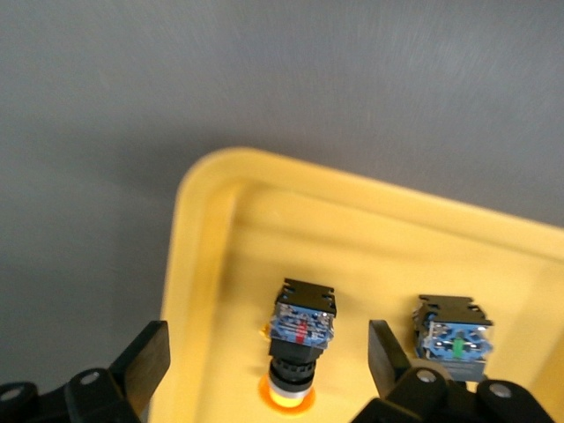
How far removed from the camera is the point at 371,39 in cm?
17.4

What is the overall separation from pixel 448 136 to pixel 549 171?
0.191ft

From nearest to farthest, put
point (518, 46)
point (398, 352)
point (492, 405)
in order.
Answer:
point (492, 405), point (398, 352), point (518, 46)

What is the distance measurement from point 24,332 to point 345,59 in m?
0.298

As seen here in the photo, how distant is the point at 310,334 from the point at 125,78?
0.179 m

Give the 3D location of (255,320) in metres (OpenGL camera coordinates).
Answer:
(-0.020, -0.072, -0.229)

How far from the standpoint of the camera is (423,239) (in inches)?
7.90

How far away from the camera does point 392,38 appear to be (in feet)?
0.567

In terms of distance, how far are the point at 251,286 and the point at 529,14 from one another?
209 millimetres

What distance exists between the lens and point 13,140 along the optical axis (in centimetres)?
21.2

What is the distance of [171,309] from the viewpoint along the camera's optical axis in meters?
0.197

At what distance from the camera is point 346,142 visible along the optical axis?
0.190 meters

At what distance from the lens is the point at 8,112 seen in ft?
0.678

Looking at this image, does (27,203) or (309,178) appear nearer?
(309,178)

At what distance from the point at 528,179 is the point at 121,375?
0.215 m

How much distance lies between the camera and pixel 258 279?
0.219m

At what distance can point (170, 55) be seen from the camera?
187 mm

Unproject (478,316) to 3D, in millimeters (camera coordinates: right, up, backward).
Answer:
(109, -58, -190)

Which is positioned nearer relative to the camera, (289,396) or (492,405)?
(492,405)

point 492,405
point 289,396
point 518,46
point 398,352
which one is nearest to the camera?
point 492,405

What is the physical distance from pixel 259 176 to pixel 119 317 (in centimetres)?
15.9

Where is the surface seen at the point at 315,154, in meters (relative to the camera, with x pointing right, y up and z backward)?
(0.017, 0.033, -0.194)

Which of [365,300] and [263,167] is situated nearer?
[263,167]
